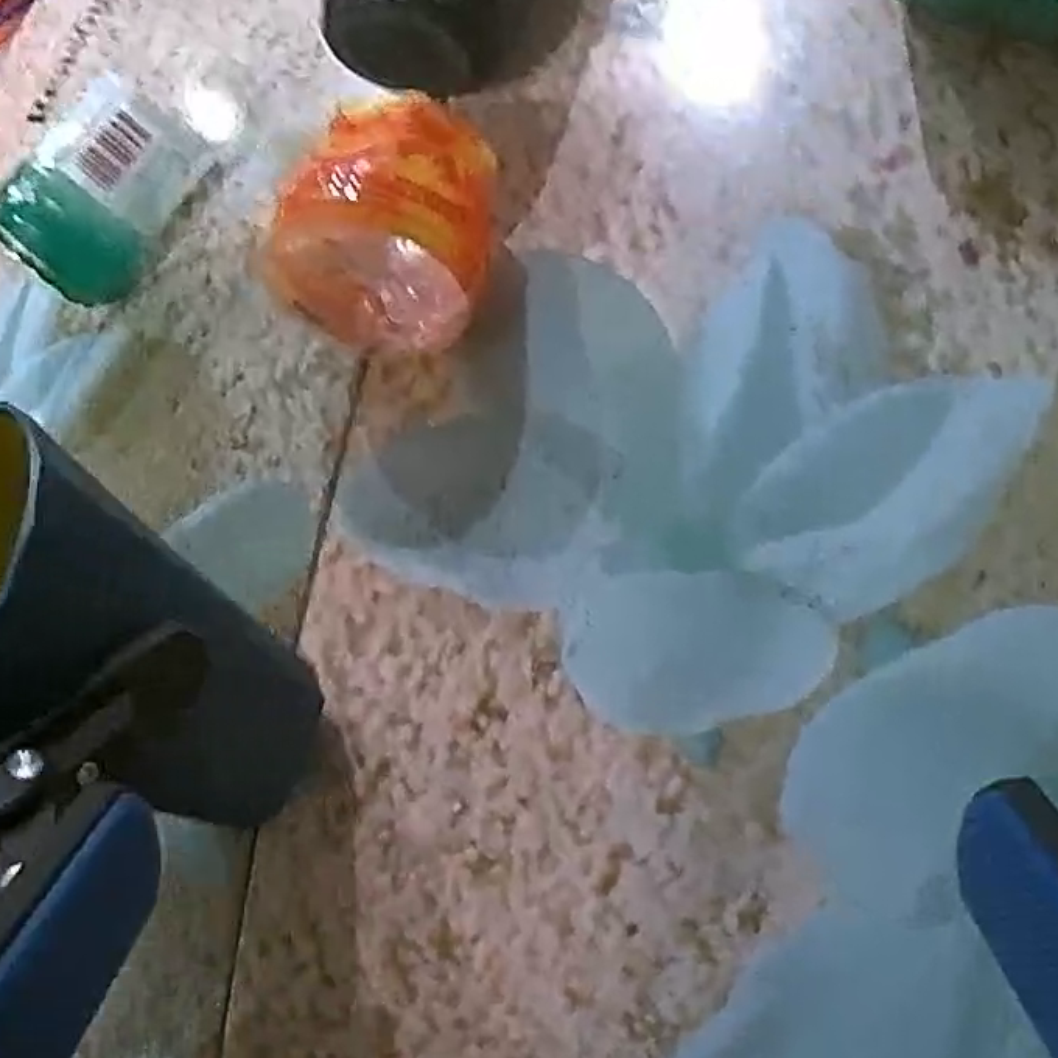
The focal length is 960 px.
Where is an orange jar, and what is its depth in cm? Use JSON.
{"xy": [386, 220], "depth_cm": 23.6}
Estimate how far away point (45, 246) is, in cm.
29.5
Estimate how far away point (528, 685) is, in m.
0.254
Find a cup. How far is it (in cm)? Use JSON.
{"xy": [91, 609], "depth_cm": 16.7}
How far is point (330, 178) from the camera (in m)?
0.245
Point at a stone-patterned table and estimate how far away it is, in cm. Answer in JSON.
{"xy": [868, 204], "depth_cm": 26.3}
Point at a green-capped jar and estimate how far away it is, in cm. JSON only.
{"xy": [98, 189], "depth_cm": 29.8}
